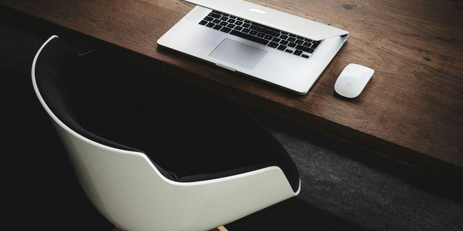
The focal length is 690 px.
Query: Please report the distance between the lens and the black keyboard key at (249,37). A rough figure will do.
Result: Approximately 5 ft.
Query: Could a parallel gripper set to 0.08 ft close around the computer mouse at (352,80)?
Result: No.
